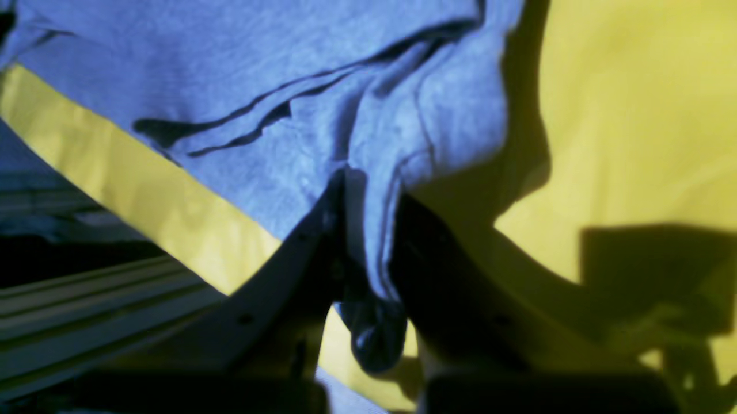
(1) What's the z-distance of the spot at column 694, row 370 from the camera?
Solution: Roughly 9.7 cm
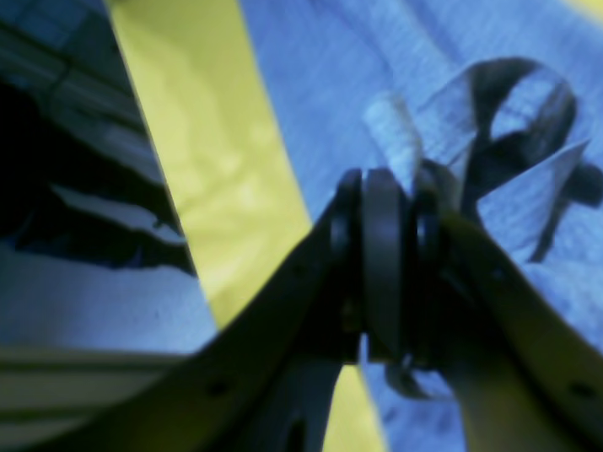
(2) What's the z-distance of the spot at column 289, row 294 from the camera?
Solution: Roughly 8.0 cm
